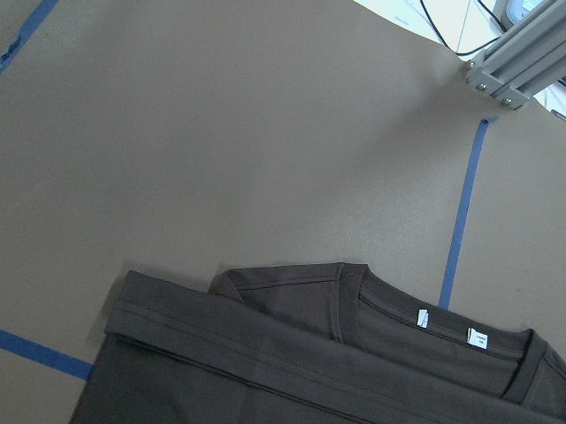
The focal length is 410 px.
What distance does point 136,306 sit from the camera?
27.5cm

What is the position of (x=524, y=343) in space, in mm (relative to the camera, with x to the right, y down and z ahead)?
(213, 114, 363)

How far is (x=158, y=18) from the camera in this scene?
351mm

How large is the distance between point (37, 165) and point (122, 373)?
0.156 metres

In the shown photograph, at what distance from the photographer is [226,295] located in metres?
0.302

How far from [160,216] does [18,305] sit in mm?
106

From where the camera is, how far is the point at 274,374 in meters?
0.293

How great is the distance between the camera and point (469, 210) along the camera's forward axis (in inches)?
15.25

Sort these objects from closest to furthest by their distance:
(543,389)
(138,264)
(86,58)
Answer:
(138,264) → (86,58) → (543,389)

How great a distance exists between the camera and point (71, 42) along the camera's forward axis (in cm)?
32.3

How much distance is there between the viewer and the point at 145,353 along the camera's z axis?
0.901 feet

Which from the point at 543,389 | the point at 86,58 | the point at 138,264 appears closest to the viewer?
the point at 138,264

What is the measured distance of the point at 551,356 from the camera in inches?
14.43

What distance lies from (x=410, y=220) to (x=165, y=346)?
0.748 feet

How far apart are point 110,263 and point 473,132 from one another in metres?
0.358

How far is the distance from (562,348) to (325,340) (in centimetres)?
23.4

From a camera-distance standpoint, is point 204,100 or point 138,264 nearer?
point 138,264

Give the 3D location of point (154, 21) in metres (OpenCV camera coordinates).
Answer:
(-0.110, -0.164, 0.349)

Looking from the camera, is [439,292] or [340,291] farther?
[439,292]

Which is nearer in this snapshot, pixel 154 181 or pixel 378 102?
pixel 154 181

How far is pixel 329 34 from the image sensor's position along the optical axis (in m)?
0.399

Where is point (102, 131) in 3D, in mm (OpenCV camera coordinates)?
(-137, -63, 310)

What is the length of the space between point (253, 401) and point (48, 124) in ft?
0.814
